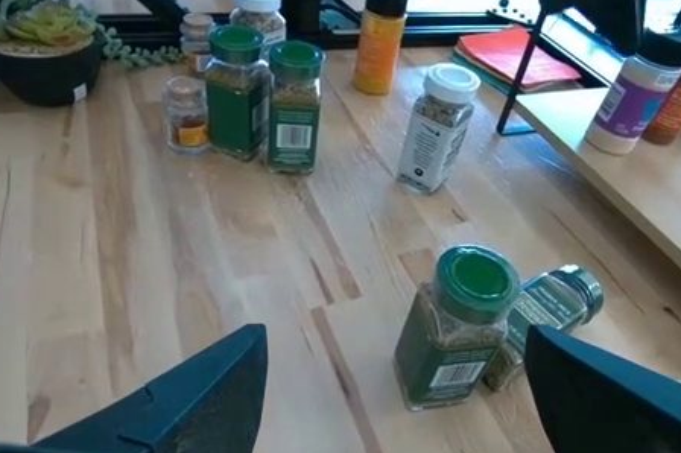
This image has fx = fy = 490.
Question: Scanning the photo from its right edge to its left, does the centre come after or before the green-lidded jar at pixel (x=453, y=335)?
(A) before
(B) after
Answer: B

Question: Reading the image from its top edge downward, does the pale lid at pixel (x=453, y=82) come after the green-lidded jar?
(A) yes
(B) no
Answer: B

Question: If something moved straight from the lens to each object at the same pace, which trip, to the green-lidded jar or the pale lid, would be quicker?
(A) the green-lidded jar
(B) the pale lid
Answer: A

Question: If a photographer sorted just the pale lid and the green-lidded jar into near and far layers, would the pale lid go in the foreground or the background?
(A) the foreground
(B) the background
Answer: B

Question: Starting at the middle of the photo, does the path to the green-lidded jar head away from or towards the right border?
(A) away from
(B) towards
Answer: B

